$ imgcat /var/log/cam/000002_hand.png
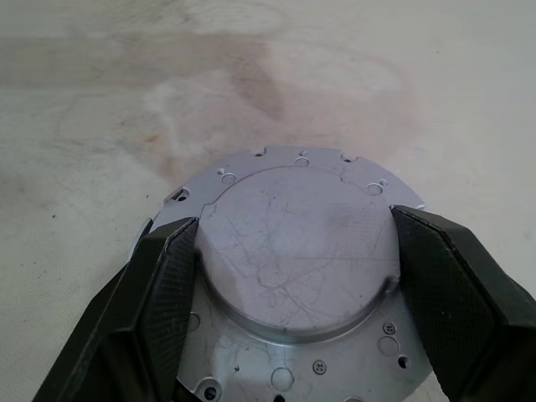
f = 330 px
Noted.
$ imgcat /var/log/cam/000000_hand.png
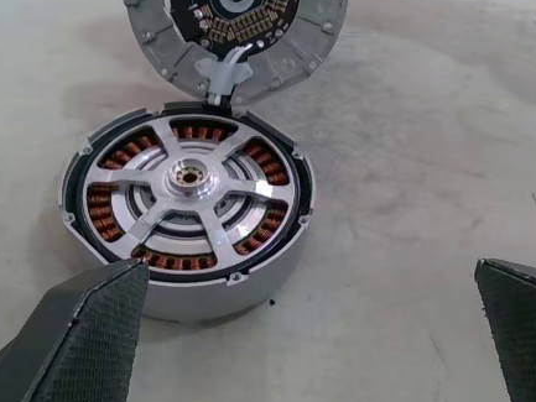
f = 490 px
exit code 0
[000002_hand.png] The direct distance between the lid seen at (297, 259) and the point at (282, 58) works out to 175 mm.
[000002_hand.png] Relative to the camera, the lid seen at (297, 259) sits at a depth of 92 mm.
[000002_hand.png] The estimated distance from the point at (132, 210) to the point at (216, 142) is 57 mm.
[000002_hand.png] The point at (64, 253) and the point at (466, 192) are 181 mm apart.
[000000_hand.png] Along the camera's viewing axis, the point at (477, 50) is 298 mm out.
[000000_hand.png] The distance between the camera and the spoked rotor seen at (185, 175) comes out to 155 mm.
